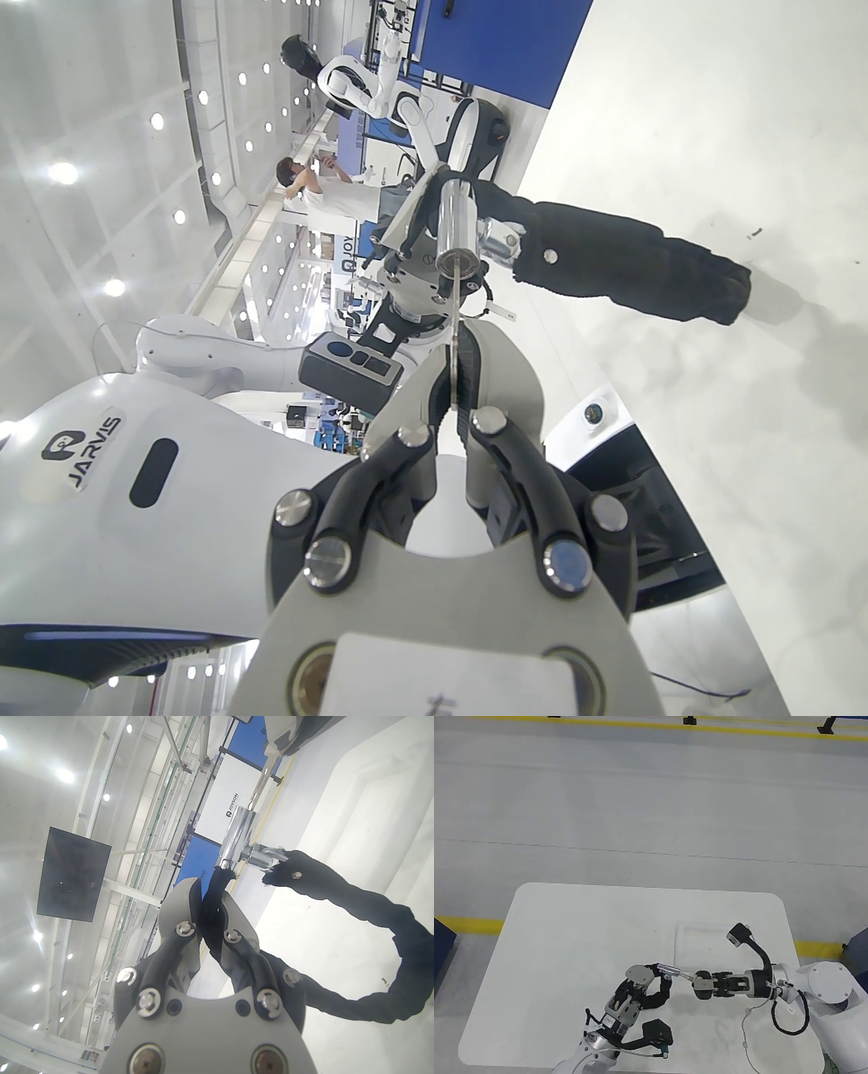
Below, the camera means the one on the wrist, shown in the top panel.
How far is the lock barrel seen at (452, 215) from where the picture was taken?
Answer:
It's about 15.8 centimeters away.
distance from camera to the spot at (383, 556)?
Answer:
6.1 centimeters, roughly.
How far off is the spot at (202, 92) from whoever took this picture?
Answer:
The depth is 406.2 centimeters.
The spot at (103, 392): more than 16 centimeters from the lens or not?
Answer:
yes
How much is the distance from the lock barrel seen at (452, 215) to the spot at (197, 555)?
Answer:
That's roughly 37.6 centimeters.
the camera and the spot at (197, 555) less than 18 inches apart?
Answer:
yes
